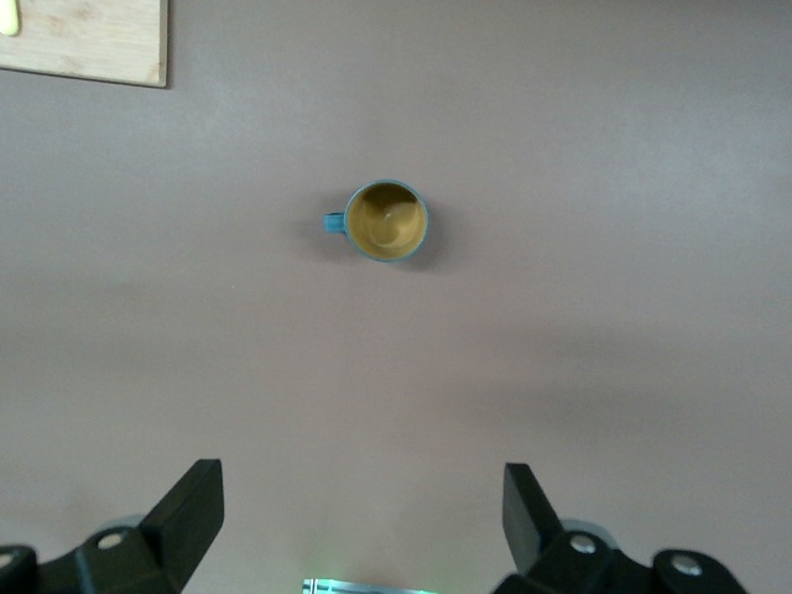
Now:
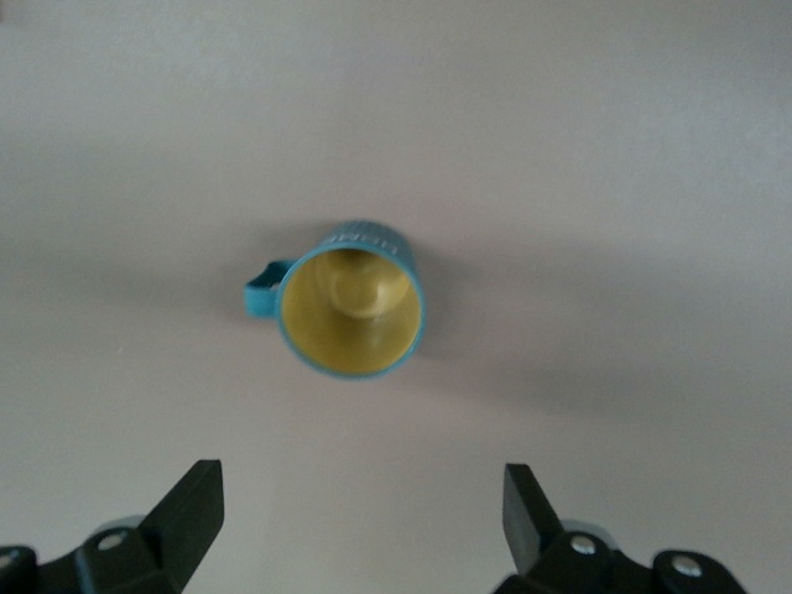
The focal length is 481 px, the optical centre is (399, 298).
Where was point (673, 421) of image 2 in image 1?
[603, 304]
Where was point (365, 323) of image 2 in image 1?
[392, 249]
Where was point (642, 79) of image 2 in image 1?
[545, 85]
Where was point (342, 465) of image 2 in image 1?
[382, 357]
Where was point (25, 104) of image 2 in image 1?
[183, 132]
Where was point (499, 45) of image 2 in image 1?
[458, 73]
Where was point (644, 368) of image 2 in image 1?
[576, 267]
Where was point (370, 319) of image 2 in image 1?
[395, 247]
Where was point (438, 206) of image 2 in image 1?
[432, 171]
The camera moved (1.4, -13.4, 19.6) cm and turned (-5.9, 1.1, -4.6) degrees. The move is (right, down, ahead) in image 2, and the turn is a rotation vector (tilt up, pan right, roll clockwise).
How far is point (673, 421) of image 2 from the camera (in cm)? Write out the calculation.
In image 1: (603, 304)
Lens distortion: small
Corrected for the turn = (603, 304) rotated by (5.9, -1.1, 4.6) degrees = (593, 270)
Shift in y = 270 - 421 = -151 px
Pixels from centre = 270 - 298 = -28 px
Depth = (focal length * move down - pixels from centre * move ahead) / shift = (481 * (-13.4) - (-28) * 19.6) / (-151) = (-6445.4 - (-548.8)) / (-151) = -5896.6 / (-151) = 39.1 cm
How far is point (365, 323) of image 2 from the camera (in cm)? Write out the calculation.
In image 1: (392, 249)
Lens distortion: small
Corrected for the turn = (392, 249) rotated by (5.9, -1.1, 4.6) degrees = (389, 197)
Shift in y = 197 - 323 = -126 px
Pixels from centre = 197 - 298 = -101 px
Depth = (focal length * move down - pixels from centre * move ahead) / shift = (481 * (-13.4) - (-101) * 19.6) / (-126) = (-6445.4 - (-1979.6)) / (-126) = -4465.8 / (-126) = 35.4 cm
